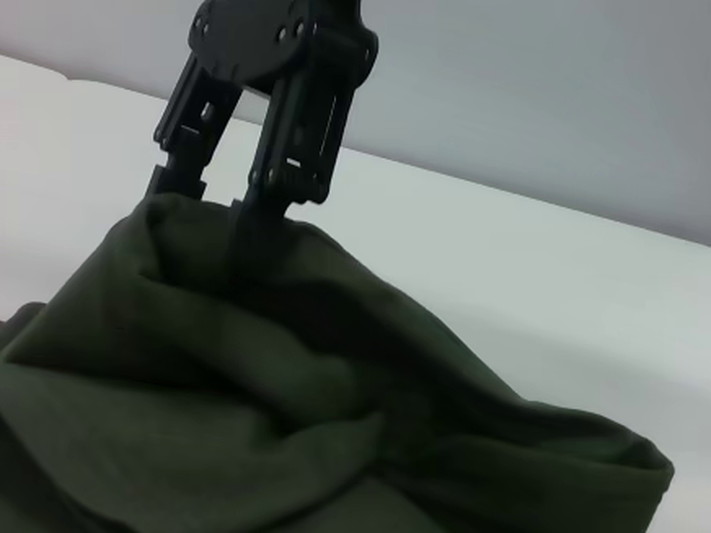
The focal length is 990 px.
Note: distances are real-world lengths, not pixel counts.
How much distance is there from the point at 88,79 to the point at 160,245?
21.84 inches

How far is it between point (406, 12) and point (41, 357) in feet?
1.691

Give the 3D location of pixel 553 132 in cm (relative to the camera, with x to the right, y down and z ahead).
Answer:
(15.8, -10.7, 80.0)

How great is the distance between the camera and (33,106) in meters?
0.747

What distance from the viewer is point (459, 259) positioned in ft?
2.121

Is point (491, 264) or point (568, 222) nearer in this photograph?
point (491, 264)

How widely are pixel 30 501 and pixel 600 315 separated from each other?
1.262 ft

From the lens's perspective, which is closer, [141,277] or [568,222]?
[141,277]

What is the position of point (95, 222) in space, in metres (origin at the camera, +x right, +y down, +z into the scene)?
(-0.151, -0.026, 0.573)

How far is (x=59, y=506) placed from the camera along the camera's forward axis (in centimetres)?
33.0

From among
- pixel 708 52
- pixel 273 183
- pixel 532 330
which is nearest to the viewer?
pixel 273 183

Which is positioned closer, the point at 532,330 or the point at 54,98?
the point at 532,330

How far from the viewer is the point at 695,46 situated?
0.758m

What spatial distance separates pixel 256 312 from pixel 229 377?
0.085 feet

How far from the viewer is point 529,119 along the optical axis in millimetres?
800

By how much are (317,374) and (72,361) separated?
0.089m

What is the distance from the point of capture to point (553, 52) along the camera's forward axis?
779mm

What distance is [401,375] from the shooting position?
0.356 metres

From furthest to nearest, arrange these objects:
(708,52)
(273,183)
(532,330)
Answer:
(708,52) > (532,330) > (273,183)

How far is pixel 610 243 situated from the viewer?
0.746 m

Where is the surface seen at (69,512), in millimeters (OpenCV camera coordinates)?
(-94, 81, 327)

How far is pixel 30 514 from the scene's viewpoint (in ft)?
1.076

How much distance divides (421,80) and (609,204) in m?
0.182
